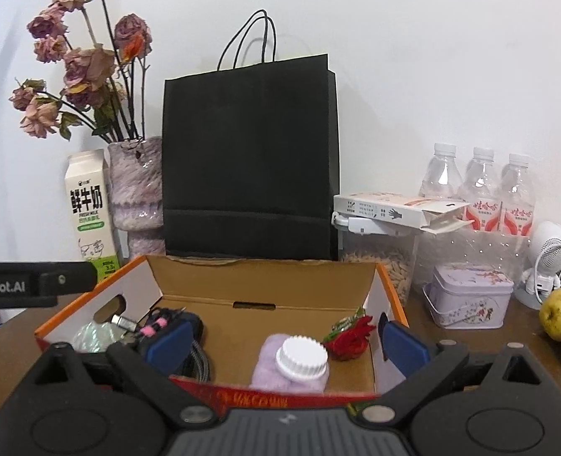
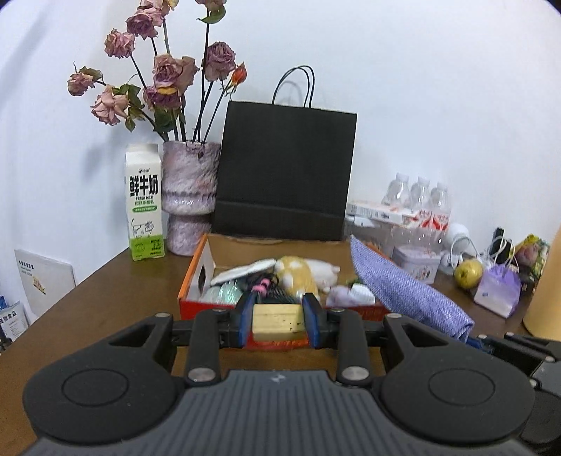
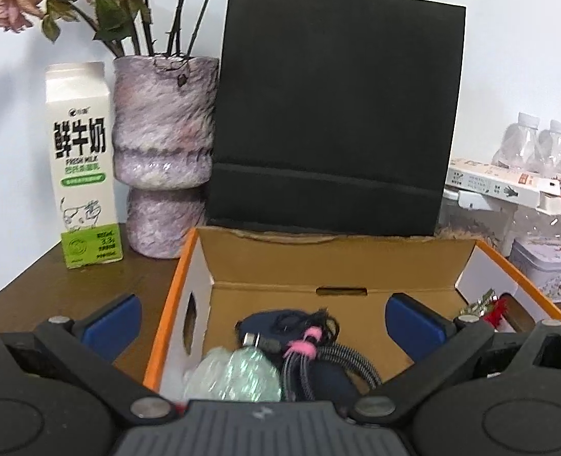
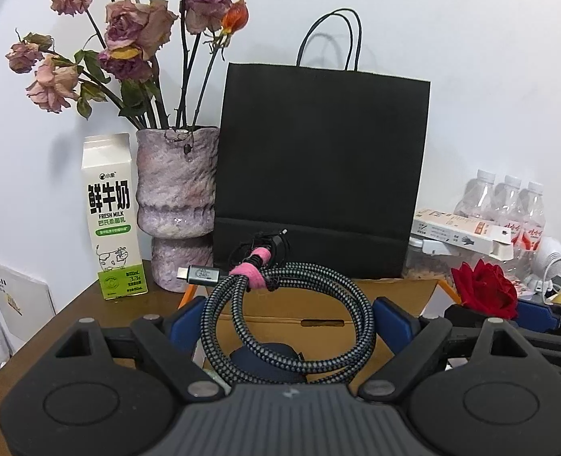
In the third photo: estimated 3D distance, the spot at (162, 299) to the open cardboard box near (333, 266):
18.3 centimetres.
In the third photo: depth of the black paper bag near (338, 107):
37.3 centimetres.
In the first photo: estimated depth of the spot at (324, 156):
35.4 centimetres.
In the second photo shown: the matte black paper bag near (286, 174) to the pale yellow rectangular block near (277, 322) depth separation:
36.5 centimetres.
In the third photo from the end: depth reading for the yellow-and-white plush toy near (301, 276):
39.6 centimetres.
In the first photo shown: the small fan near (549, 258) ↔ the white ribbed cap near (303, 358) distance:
39.8 centimetres.
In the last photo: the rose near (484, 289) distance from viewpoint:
15.0 centimetres.
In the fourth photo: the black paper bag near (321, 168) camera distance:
35.1 centimetres.
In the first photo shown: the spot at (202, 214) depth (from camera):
43.1 centimetres.
